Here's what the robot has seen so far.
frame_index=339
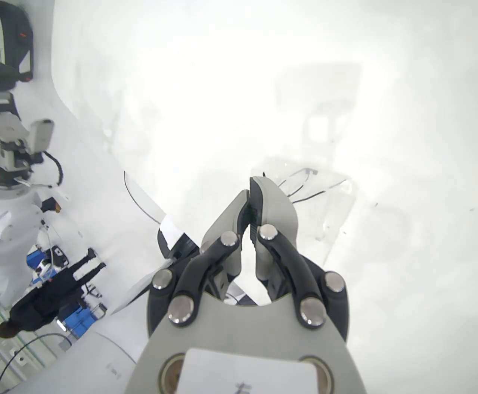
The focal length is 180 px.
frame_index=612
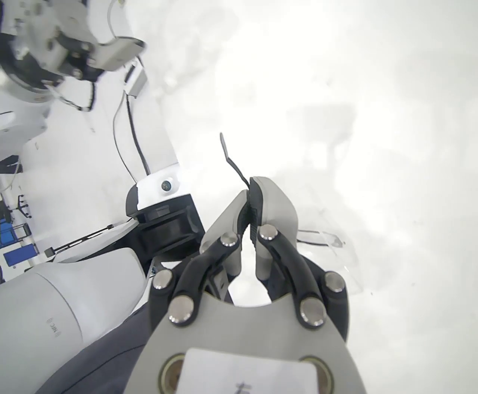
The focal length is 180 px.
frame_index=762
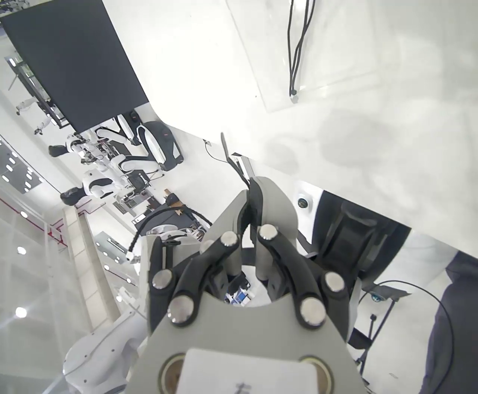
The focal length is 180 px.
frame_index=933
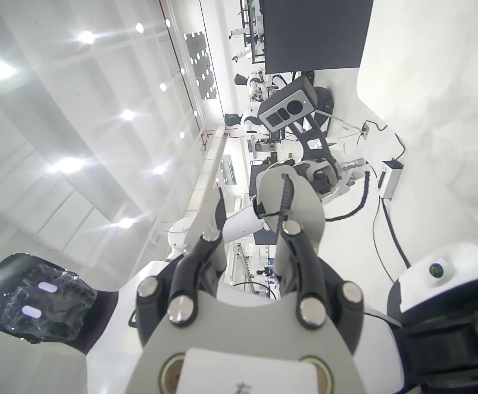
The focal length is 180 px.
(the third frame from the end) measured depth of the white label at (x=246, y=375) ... 4.8 cm
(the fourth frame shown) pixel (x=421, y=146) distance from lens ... 26.6 cm
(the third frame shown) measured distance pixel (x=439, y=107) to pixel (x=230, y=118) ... 22.2 cm
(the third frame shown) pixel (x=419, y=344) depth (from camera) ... 134.0 cm
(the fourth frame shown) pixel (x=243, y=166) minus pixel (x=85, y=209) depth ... 303.9 cm
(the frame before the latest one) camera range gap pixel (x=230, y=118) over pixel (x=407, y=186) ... 10.8 cm
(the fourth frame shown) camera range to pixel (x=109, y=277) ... 343.6 cm
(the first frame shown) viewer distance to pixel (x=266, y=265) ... 8.9 cm
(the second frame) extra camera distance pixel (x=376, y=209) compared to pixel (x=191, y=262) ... 11.3 cm
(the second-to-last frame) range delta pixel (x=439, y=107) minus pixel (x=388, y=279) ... -57.2 cm
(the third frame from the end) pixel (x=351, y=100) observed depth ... 17.4 cm
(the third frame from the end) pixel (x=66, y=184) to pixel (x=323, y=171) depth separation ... 190.1 cm
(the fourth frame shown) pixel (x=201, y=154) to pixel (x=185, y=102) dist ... 177.1 cm
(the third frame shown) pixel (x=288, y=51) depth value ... 15.4 cm
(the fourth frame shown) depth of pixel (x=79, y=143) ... 303.7 cm
